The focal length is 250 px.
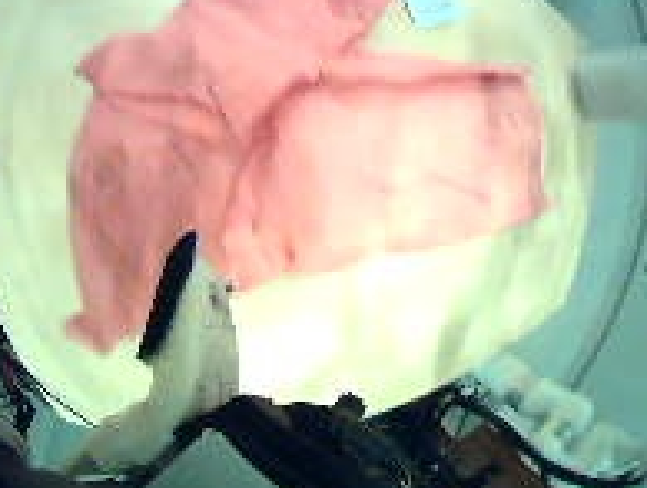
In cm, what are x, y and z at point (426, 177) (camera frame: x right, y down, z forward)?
(11.0, -6.7, 24.8)

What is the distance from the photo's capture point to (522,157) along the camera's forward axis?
0.300 m

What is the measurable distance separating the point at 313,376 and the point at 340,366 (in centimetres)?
3.6

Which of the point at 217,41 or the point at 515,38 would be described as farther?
the point at 515,38

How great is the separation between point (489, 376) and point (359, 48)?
687mm

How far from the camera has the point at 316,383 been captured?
0.327 m

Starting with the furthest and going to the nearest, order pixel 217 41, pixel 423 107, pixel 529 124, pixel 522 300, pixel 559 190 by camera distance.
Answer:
pixel 522 300, pixel 559 190, pixel 529 124, pixel 423 107, pixel 217 41

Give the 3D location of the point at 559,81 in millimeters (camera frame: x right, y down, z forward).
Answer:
(451, -267, 280)

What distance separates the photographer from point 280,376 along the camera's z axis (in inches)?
11.97

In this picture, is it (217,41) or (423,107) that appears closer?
(217,41)

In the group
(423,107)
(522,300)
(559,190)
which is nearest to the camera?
(423,107)

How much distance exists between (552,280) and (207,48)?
2.520 feet

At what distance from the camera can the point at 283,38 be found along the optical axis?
0.495 ft

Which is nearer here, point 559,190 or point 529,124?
point 529,124

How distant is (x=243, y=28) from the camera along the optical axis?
14.3 cm

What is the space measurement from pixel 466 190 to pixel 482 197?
37mm

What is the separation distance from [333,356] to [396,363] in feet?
0.362

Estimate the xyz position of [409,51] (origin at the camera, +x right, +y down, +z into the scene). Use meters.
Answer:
(0.090, -0.192, 0.197)

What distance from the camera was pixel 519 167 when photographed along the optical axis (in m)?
0.304

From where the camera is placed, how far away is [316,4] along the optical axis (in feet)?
0.488

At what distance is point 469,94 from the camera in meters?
0.233

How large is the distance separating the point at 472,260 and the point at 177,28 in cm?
43.5

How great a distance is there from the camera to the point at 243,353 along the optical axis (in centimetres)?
27.3
